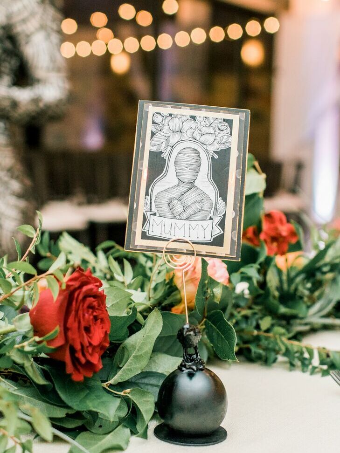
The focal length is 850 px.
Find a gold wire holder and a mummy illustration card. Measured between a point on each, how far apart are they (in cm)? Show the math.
Gold wire holder: at (180, 264), depth ≈ 95.6 cm
Mummy illustration card: at (188, 179), depth ≈ 95.6 cm
Difference across the image ≈ 9.5 cm
Depth difference = 95.6 − 95.6 = 0.0 cm
Total distance = √(difference across the image² + depth difference²) = √(9.5² + 0.0²) = 9.5 cm
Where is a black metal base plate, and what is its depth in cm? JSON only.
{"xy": [189, 440], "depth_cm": 87.7}
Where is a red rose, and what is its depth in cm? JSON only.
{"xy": [75, 324], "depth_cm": 81.6}
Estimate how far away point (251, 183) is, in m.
1.163
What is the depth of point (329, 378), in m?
1.085
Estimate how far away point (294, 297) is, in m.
1.259
